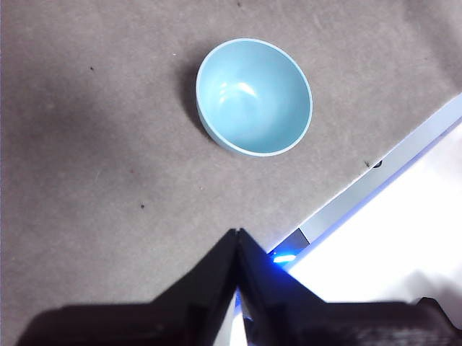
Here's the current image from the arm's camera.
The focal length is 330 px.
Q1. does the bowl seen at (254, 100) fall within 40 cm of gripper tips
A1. yes

